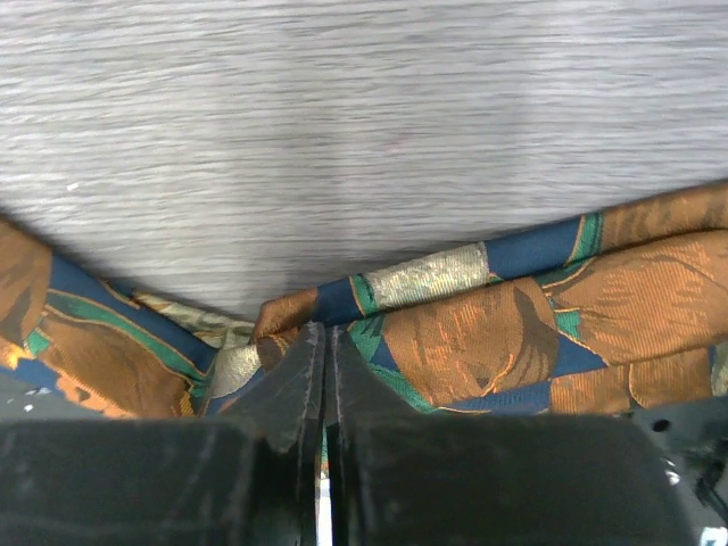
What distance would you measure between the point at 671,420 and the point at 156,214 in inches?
7.47

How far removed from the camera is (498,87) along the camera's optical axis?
13.4 cm

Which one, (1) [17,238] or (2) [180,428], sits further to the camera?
(1) [17,238]

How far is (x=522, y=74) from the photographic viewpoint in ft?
0.434

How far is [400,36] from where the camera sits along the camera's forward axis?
0.421ft

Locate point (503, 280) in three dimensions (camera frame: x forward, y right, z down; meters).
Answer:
(0.157, 0.044, 0.002)

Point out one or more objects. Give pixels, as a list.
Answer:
- tie [496,330]

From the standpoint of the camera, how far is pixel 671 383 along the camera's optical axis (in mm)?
170

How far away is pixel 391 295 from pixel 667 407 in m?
0.106

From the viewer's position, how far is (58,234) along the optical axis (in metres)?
0.155

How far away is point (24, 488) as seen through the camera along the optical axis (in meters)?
0.030

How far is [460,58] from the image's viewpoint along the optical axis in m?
0.131

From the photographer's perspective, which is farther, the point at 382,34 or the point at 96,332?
the point at 96,332

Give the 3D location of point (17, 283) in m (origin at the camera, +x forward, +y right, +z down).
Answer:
(0.151, -0.112, 0.003)

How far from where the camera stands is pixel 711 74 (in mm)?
132

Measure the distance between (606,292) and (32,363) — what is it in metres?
0.179

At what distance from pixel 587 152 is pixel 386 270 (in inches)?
2.64

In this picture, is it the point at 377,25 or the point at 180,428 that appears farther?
the point at 377,25
